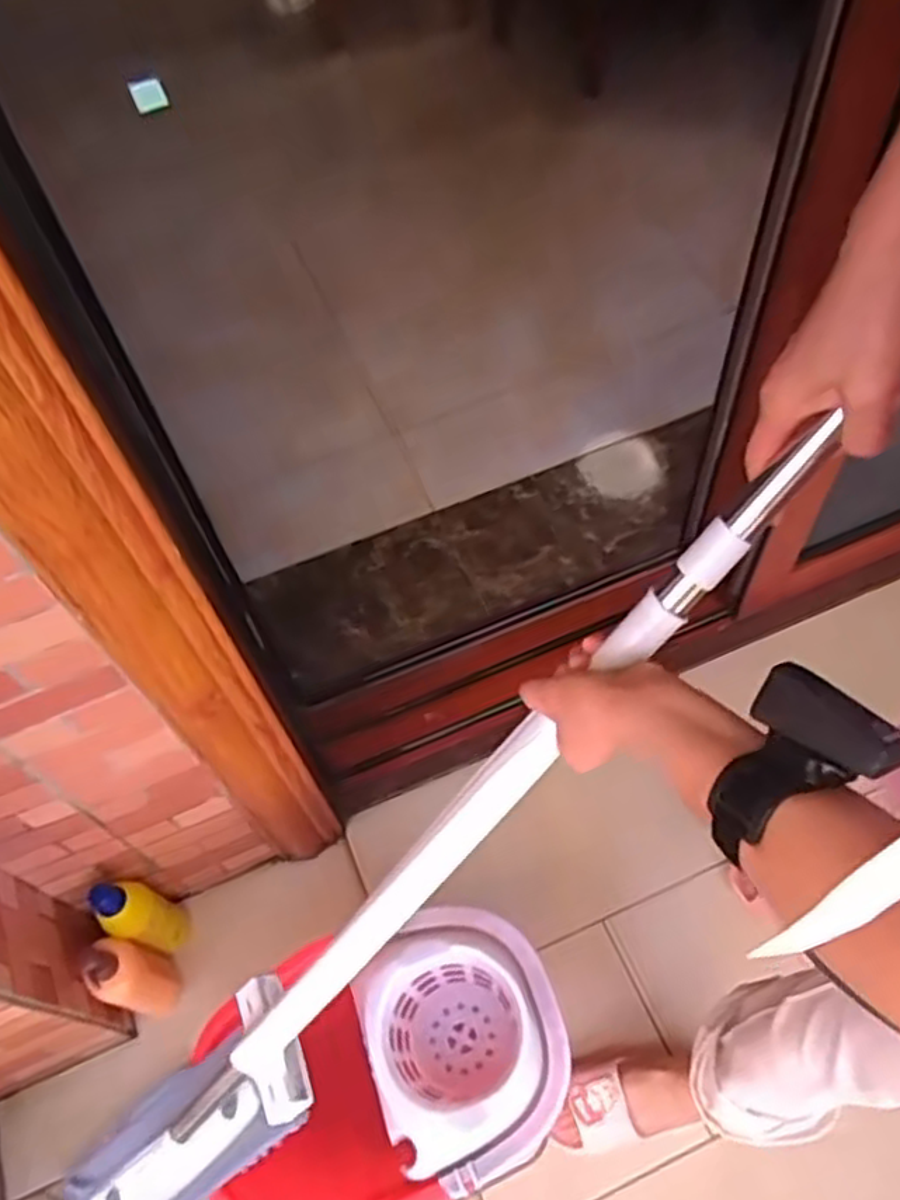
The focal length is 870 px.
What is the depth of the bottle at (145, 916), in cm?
121.3
